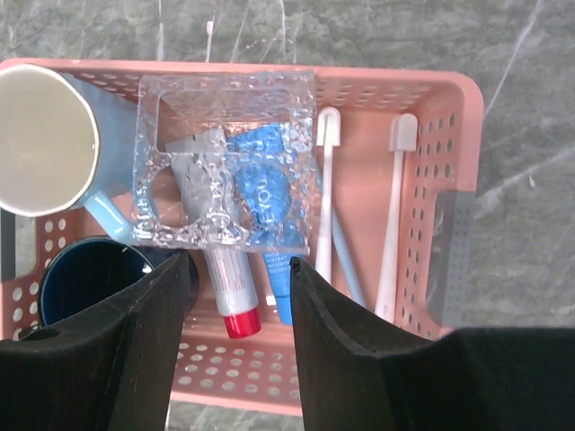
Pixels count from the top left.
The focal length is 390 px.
Were the dark-blue mug at (88, 278) swapped with the red cap at (243, 324), would the dark-blue mug at (88, 278) move toward the right side of the frame?
=> yes
Say the dark-blue mug at (88, 278) is blown leftward. Does it drift toward the middle or the edge of the image?
=> the edge
